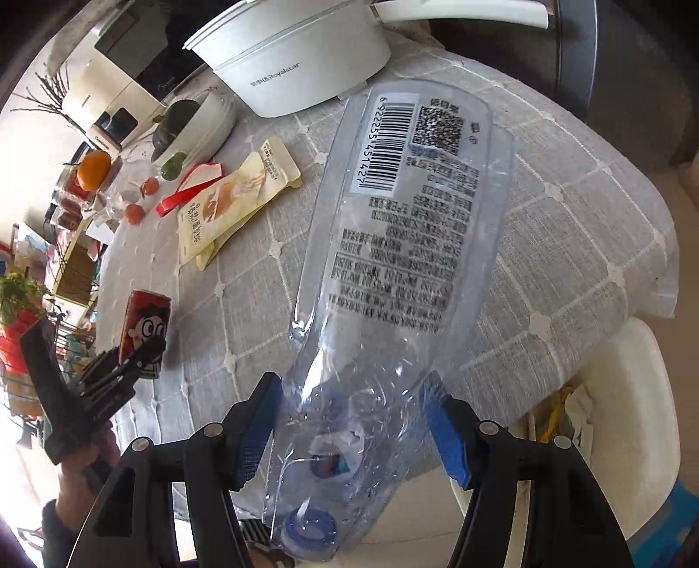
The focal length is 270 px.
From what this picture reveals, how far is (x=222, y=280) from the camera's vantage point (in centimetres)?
23.5

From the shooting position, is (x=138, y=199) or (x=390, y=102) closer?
(x=390, y=102)

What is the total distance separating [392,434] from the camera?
3.70 inches

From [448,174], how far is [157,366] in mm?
275

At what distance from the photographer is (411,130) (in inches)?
2.78

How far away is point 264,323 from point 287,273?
0.043 metres

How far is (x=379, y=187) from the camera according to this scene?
0.253 ft

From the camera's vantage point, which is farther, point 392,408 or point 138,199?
point 138,199

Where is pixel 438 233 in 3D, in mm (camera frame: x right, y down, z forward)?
(27, -23, 77)

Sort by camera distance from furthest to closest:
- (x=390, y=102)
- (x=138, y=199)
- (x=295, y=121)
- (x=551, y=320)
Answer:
(x=138, y=199)
(x=295, y=121)
(x=551, y=320)
(x=390, y=102)

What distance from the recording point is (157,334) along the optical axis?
0.210m

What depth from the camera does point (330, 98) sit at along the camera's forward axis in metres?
0.261

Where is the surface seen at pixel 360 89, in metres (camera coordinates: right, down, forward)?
(0.010, -0.262, 0.246)

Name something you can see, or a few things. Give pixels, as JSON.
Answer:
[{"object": "white chair", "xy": [612, 414]}, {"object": "clear crushed plastic bottle", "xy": [406, 244]}]

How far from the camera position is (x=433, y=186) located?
0.074 metres

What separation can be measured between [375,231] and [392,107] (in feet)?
0.146

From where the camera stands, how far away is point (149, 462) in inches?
2.09

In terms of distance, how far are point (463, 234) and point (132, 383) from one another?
0.256m
